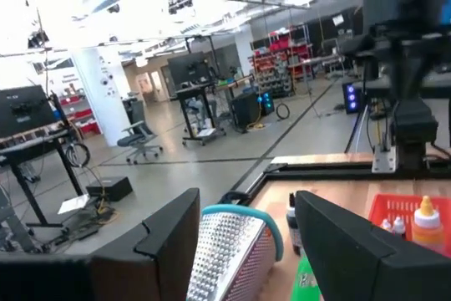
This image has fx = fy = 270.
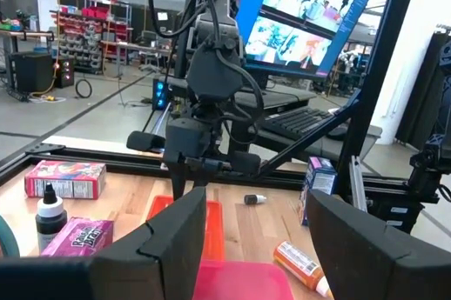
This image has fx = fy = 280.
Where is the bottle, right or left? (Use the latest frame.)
left
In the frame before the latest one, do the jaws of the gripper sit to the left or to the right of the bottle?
left
